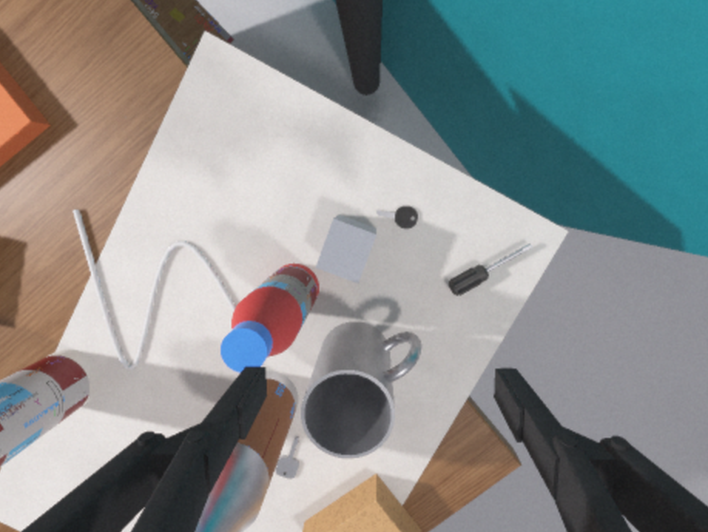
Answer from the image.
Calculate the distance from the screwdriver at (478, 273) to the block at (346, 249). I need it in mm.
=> About 135mm
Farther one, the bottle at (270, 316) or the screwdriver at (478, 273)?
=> The screwdriver
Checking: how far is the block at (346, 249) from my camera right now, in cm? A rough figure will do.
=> About 33cm
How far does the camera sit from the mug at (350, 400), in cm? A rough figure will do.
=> About 38cm
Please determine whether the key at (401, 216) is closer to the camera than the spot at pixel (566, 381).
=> Yes
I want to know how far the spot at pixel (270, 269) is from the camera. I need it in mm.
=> About 389mm
